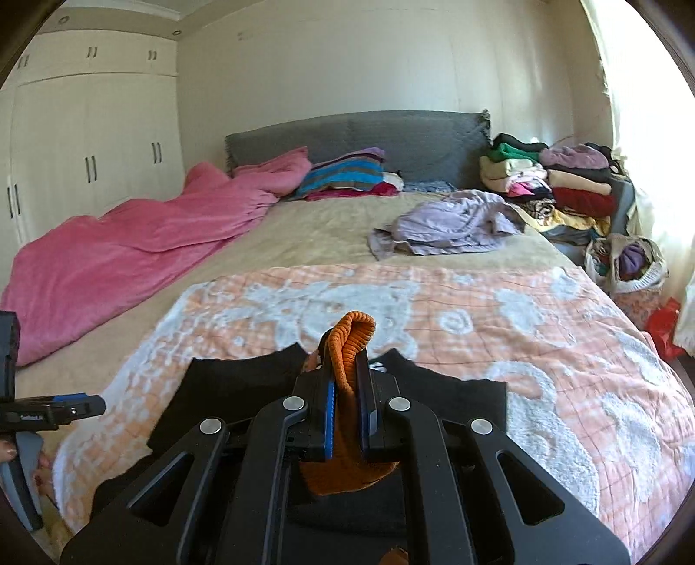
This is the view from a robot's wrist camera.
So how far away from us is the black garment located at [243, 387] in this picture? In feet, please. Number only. 1.0
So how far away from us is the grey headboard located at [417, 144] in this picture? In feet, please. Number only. 5.5
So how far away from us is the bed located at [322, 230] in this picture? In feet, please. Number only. 3.1
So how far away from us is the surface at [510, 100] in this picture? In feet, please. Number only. 4.9
